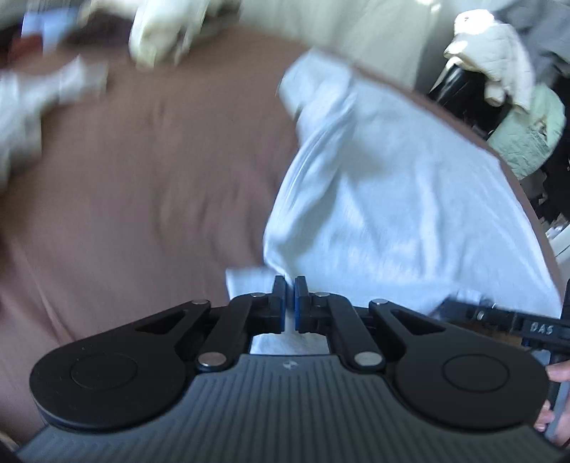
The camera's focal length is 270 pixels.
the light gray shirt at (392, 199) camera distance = 314 millimetres
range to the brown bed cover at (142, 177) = 227 millimetres
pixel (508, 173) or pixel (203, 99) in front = pixel (203, 99)
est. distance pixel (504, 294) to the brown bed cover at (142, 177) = 501 millimetres
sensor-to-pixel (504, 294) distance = 303 millimetres
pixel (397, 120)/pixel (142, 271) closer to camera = pixel (142, 271)
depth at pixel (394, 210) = 304 millimetres
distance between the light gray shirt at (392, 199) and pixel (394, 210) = 18 millimetres
